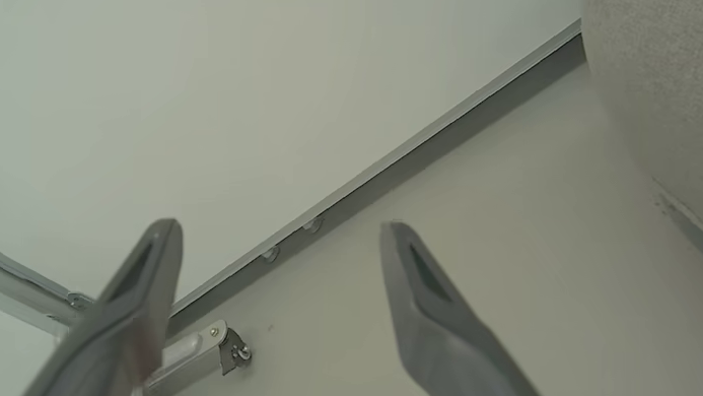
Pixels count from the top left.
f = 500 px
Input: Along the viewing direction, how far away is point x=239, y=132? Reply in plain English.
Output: In camera coordinates, point x=239, y=132 has a depth of 65.8 centimetres.
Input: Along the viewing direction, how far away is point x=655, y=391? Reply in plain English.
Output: In camera coordinates, point x=655, y=391 has a depth of 45.0 centimetres.
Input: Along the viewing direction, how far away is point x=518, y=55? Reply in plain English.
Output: In camera coordinates, point x=518, y=55 has a depth of 66.9 centimetres.
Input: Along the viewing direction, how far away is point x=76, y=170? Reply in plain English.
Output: In camera coordinates, point x=76, y=170 has a depth of 64.2 centimetres.
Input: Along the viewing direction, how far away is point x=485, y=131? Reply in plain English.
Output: In camera coordinates, point x=485, y=131 has a depth of 74.6 centimetres.
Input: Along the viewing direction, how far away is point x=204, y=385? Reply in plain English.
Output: In camera coordinates, point x=204, y=385 has a depth of 78.7 centimetres.
